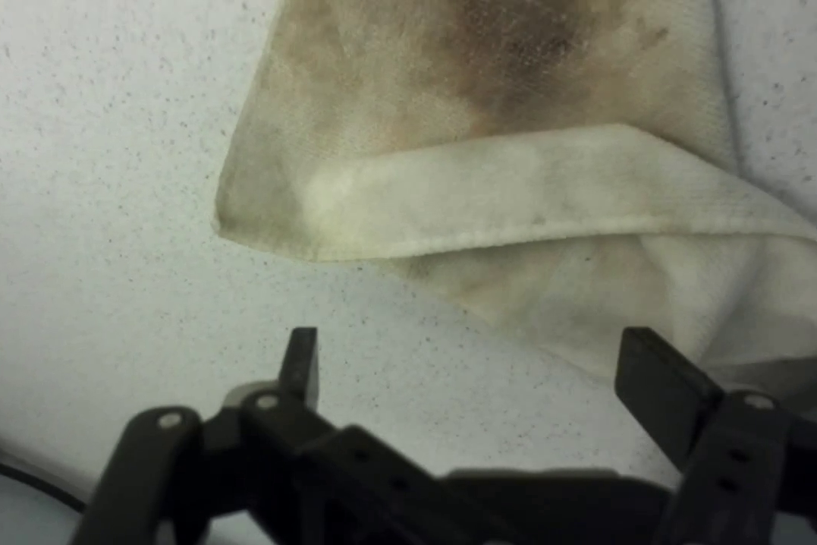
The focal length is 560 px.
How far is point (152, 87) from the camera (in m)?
0.269
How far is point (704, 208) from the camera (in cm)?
18.4
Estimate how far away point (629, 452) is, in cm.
28.0
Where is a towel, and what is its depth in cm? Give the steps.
Location: (356, 84)
Opposite edges: (229, 146), (780, 201)
Apparent size = sqrt((780 - 229)^2 + (201 - 146)^2) = 554 px
True size: about 20.7 cm
Depth = focal length * true size / apparent size = 560 * 20.7 / 554 = 20.9 cm
